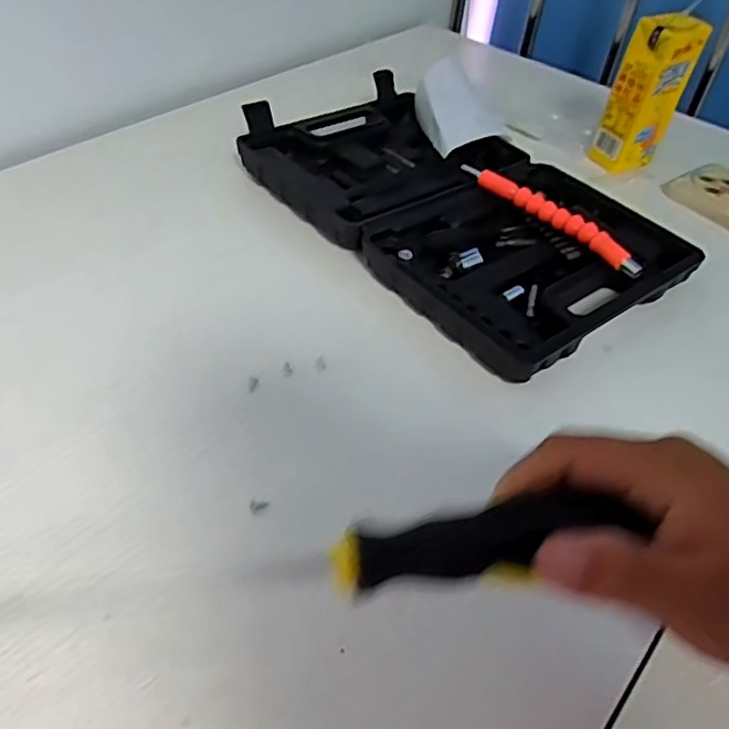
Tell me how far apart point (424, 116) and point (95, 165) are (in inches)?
12.41

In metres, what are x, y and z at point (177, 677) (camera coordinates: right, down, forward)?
(-0.082, 0.137, 0.290)

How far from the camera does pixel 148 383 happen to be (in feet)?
1.32

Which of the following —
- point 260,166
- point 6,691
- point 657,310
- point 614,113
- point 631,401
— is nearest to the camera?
point 6,691

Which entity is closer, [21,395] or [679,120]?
[21,395]

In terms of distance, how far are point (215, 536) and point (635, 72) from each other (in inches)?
21.19

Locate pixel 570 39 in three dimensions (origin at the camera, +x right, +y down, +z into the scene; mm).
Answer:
(289, -457, 933)

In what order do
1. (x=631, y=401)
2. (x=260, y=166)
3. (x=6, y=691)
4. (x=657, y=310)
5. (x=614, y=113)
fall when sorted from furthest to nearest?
1. (x=631, y=401)
2. (x=657, y=310)
3. (x=614, y=113)
4. (x=260, y=166)
5. (x=6, y=691)

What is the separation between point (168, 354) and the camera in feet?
1.38

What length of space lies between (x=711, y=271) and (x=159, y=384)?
55.2cm

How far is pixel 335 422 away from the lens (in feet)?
1.29

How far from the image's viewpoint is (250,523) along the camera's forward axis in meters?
0.35

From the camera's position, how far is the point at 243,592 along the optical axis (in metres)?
0.32

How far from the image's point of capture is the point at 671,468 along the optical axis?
21.4 cm

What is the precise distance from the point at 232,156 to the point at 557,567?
51.1 centimetres

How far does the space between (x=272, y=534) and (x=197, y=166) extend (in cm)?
39.9

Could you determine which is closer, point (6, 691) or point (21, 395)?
point (6, 691)

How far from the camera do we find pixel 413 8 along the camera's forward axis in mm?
986

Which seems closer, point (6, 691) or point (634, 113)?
point (6, 691)

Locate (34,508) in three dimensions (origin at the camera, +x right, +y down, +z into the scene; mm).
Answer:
(-171, 75, 345)

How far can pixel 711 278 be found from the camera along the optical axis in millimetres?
670

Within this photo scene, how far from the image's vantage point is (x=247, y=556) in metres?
0.33

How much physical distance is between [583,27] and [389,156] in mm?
495
